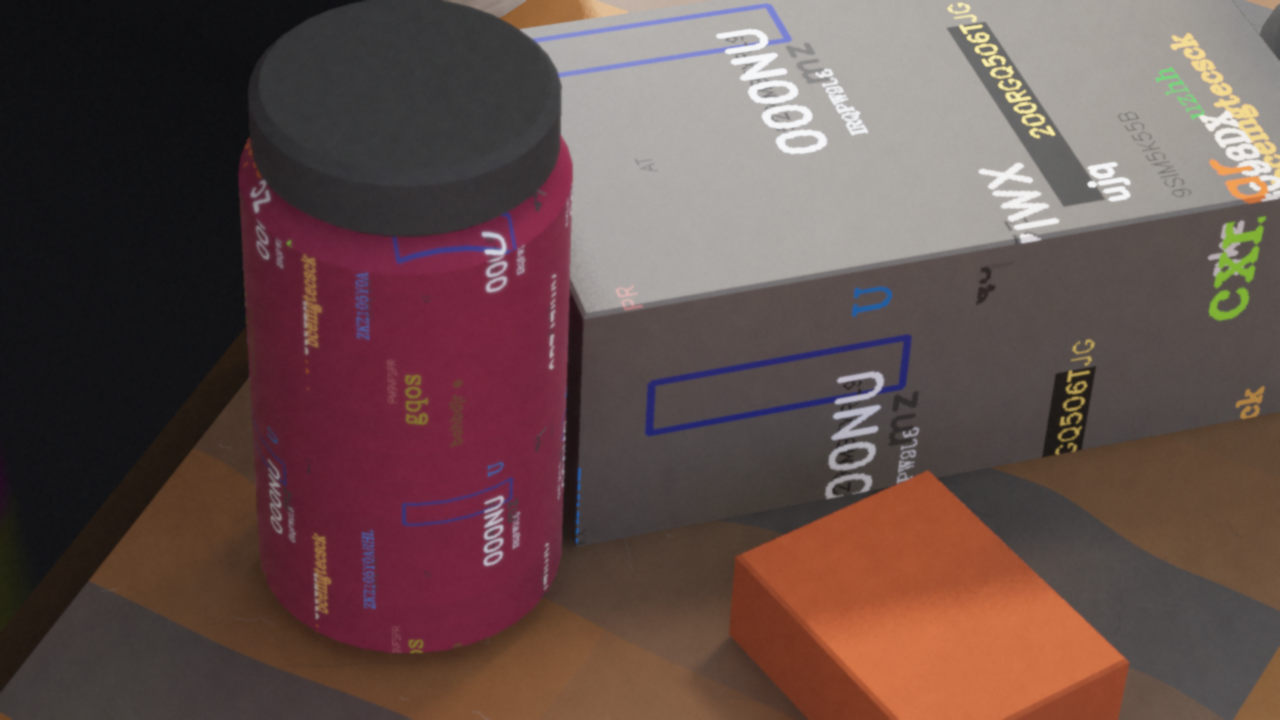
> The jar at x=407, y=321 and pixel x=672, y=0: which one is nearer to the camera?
The jar at x=407, y=321, it seems.
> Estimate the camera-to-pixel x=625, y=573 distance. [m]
The depth is 0.664 m.
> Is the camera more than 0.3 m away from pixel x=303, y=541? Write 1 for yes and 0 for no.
1
